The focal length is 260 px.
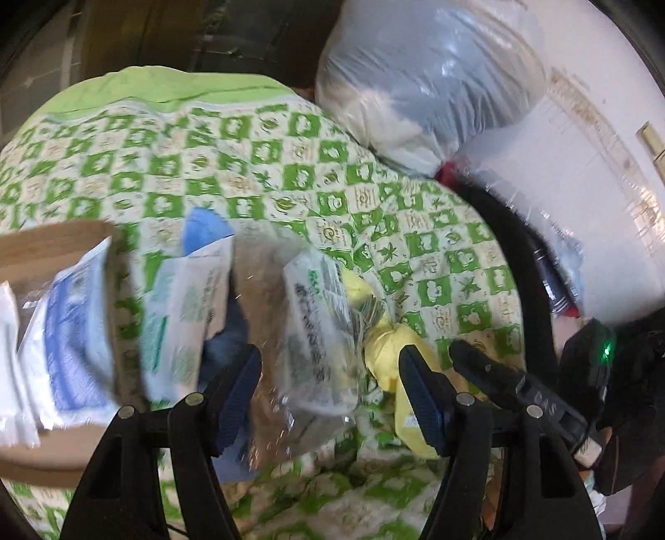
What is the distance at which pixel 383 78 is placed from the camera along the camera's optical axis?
10.57 inches

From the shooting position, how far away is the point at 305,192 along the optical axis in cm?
32.9

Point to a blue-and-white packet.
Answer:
[70,332]

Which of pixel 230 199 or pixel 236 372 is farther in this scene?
pixel 230 199

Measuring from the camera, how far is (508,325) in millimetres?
252

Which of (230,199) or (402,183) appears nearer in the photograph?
(230,199)

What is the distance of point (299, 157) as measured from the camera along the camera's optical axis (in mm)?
317

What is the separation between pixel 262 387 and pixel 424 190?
36.5 cm

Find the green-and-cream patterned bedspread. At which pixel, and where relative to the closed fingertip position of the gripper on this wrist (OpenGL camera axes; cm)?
(258, 166), offset (-9.4, 18.5, -17.5)

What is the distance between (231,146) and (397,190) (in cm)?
24.3

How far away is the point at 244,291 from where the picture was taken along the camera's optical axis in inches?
6.94

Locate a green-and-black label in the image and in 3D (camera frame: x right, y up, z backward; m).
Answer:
(320, 327), at (-0.007, -0.035, -0.184)

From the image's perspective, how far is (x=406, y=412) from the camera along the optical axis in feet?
0.70

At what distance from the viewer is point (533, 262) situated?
0.28 meters

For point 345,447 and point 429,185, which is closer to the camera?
point 345,447

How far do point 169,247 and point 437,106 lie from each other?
1.238 feet

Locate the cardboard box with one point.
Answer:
[54,236]

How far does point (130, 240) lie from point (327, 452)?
0.867 feet

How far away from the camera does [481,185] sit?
14.02 inches

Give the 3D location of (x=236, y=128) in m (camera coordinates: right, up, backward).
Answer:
(-0.126, 0.204, -0.285)

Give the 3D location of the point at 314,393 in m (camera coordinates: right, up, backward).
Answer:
(-0.010, -0.071, -0.148)
